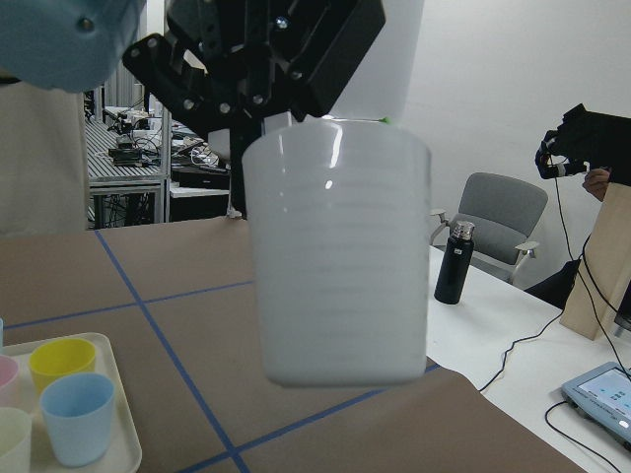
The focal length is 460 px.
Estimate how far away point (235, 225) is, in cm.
132.6
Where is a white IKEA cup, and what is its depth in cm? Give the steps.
Pixel: (338, 189)
Edges: (336, 121), (336, 384)
Size in pixels = 384 − 121 = 263 px
Physical size ≈ 9.6 cm
Distance = focal length × physical size ÷ size in pixels = 460 × 9.6 ÷ 263 = 16.8 cm
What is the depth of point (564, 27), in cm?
231.4
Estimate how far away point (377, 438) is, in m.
0.627
